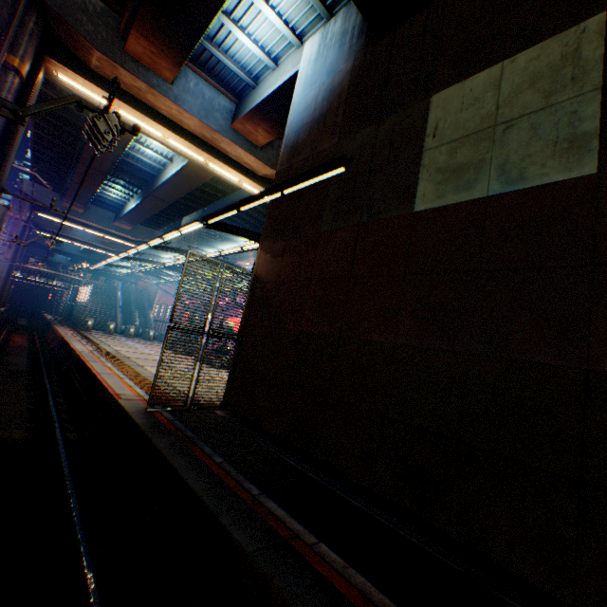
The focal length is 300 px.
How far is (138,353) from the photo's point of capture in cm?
2127

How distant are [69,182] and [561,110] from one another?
39.3 meters

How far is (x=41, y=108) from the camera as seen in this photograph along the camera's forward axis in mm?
5121

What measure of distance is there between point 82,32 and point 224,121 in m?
6.44

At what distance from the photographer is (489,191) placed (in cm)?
577

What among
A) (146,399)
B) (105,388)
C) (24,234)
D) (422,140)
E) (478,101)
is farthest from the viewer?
(24,234)

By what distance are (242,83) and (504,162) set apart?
15.4 meters

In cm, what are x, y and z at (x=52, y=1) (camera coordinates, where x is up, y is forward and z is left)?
(1176, 1181, 976)

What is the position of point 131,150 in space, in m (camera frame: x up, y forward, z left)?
(12.25, 24.27, 13.76)

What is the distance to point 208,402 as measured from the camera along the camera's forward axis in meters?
10.1

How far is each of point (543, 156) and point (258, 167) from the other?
54.4 ft

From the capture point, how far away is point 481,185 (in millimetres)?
5914

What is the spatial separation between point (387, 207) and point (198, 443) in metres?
7.13

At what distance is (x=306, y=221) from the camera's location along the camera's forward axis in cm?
970

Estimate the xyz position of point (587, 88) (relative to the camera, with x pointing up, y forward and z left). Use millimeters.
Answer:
(3556, 5023, -4702)

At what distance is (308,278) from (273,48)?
39.2 ft

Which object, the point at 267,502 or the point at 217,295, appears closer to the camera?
the point at 267,502

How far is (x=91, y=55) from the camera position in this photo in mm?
13148

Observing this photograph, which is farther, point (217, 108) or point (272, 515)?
point (217, 108)

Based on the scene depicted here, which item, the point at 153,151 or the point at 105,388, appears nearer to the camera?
the point at 105,388

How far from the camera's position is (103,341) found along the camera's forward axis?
24391mm

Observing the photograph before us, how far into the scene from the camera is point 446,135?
22.2ft

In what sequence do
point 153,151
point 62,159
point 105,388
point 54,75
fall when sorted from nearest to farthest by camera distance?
point 105,388 → point 54,75 → point 153,151 → point 62,159
